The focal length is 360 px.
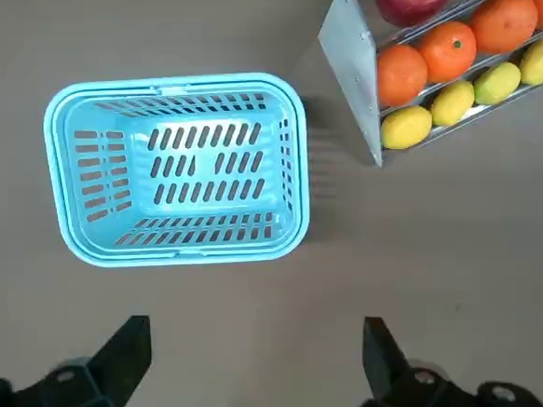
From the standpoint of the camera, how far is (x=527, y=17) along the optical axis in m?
0.424

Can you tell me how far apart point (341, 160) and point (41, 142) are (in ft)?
1.696

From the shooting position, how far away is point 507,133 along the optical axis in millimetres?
606

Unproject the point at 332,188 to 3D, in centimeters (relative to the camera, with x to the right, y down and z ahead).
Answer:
(10.5, -2.6, 62.8)

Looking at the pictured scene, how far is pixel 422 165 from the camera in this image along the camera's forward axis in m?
0.618

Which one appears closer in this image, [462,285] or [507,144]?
[507,144]

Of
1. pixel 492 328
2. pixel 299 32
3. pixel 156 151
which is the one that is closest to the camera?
pixel 299 32

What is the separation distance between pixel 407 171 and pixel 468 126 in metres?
0.127

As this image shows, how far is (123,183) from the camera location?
23.56 inches

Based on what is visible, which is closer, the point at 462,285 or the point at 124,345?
the point at 124,345

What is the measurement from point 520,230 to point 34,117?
87.0 cm

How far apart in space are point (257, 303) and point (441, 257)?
0.344 metres

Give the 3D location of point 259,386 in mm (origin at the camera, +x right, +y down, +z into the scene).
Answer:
(-23, 354, 695)

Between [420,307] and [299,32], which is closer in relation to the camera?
[299,32]

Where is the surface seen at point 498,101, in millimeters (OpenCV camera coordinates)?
(382, -171, 596)

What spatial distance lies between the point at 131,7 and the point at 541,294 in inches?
34.49

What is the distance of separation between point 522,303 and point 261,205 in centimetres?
51.9

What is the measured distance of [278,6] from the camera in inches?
22.85

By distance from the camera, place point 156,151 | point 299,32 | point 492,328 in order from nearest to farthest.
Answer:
point 299,32 < point 156,151 < point 492,328

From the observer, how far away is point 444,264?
64.6 centimetres

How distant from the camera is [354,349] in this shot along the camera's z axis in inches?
26.71

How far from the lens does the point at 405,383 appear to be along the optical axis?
94 millimetres

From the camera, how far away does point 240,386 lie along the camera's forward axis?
27.41 inches
